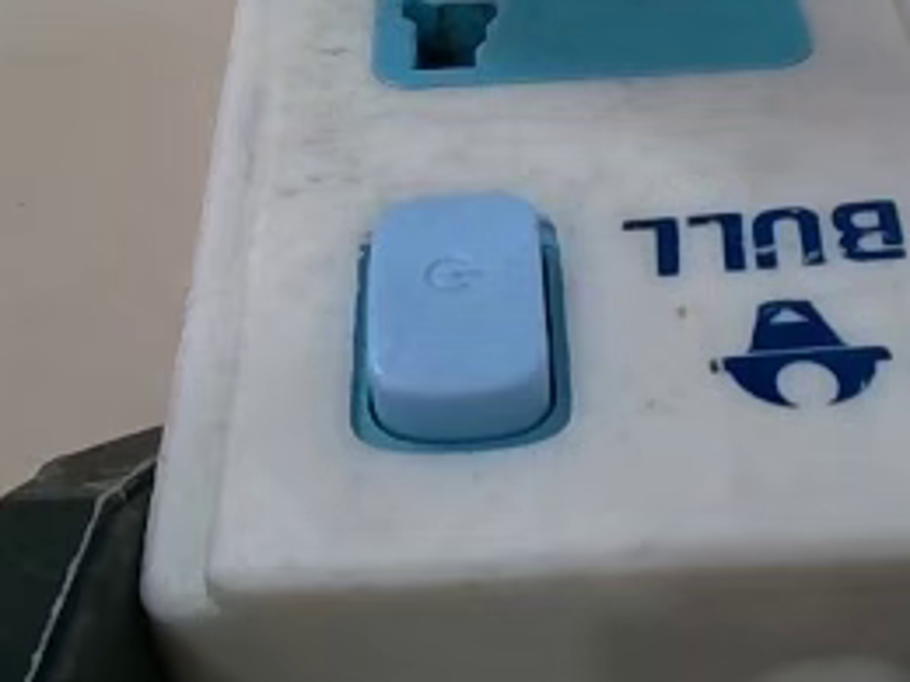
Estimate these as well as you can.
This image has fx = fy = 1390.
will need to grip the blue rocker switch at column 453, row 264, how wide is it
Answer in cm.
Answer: roughly 1.0cm
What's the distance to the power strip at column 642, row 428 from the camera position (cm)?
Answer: roughly 7.6cm
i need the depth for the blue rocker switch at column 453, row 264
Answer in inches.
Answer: roughly 3.2in
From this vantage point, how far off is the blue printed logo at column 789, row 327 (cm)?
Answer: roughly 8.1cm
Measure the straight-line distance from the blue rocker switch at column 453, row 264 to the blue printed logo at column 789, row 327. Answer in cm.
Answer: roughly 2.0cm
